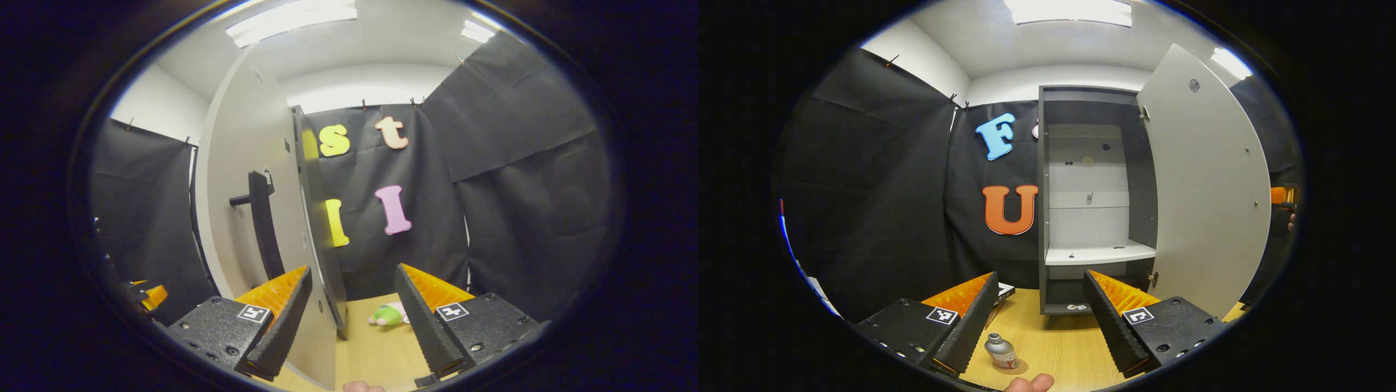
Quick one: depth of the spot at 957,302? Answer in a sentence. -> The camera is 0.084 metres from the spot at 957,302.
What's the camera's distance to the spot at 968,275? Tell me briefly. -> Somewhere near 0.821 metres.
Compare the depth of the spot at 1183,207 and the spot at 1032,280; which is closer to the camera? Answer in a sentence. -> The spot at 1183,207 sits closer.
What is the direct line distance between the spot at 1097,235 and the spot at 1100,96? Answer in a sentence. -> It comes to 0.600 metres.
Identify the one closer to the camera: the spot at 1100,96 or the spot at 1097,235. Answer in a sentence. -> The nearer one is the spot at 1100,96.
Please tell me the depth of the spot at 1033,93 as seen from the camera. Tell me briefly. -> 1.179 metres.
